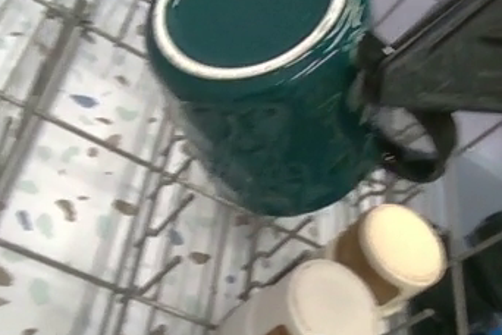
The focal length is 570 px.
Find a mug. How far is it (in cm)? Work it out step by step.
Position in the image: (257, 24)
Edges: (171, 105), (358, 42)
Apparent span = √((358 - 171)² + (105 - 42)²) = 197 px
Physical span ≈ 6.8 cm
Depth = focal length · physical span / apparent span = 570 · 6.8 / 197 = 19.7 cm
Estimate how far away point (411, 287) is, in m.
0.38
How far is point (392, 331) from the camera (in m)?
0.52
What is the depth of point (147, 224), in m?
0.45
